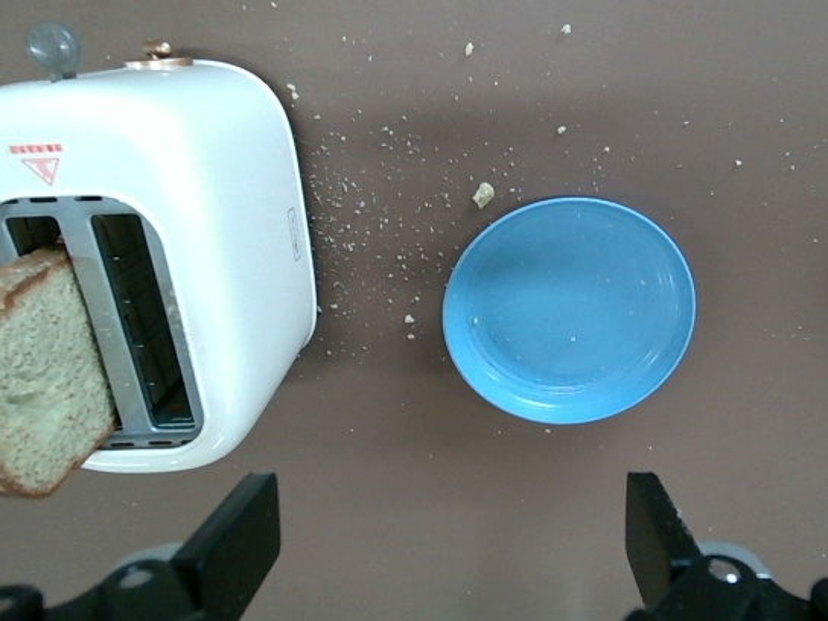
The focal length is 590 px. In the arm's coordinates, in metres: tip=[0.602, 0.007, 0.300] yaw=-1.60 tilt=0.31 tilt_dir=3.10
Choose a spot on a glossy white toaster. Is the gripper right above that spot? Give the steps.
Glossy white toaster: at (212, 242)
Where the gripper would land: (477, 186)
Gap right in the image ~ -0.132 m
Gap up in the image ~ 0.015 m (as if seen from straight overhead; perspective puts the point's pixel below the landing spot)
Image right, in the arm's axes = (cos(yaw), sin(yaw)) = (cos(-1.60), sin(-1.60)) = (-0.029, -1.000)
Image up, in the arm's axes = (-sin(yaw), cos(yaw)) = (1.000, -0.029)
Move = gap right * image right + gap up * image up = -0.132 * (-0.029, -1.000) + 0.015 * (1.000, -0.029) = (0.019, 0.132) m
New position = tip + move = (0.602, 0.007) + (0.019, 0.132) = (0.621, 0.139) m
Distance to move = sqrt(0.019**2 + 0.132**2) = 0.133 m
Lined up (within 0.02 m)? 0.133 >= 0.02, so no
